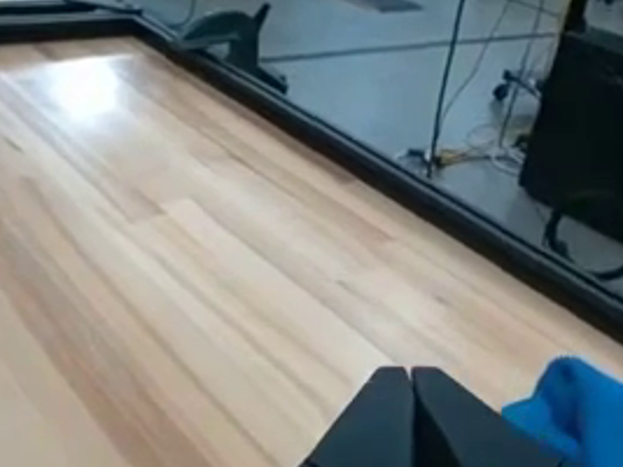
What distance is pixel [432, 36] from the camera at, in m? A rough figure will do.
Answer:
4.23m or so.
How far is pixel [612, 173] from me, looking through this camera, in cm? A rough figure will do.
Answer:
239cm, roughly.
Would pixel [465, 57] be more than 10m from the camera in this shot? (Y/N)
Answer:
N.
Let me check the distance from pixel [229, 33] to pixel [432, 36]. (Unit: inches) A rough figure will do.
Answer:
Around 144in, point to point.
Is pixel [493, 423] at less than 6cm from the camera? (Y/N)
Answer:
N.
